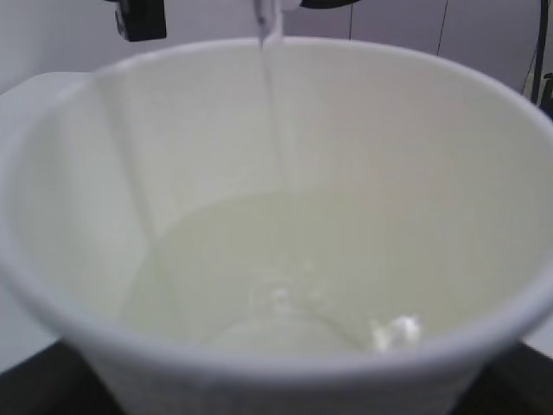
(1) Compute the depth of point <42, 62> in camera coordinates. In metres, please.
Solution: From the viewpoint of this photo, point <42, 62> is 0.610 metres away.
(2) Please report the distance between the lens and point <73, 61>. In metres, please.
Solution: Along the camera's viewing axis, point <73, 61> is 0.633 metres out.
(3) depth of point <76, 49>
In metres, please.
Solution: The camera is separated from point <76, 49> by 0.627 metres.
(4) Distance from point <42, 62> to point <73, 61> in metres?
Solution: Point <73, 61> and point <42, 62> sit about 0.041 metres from each other.
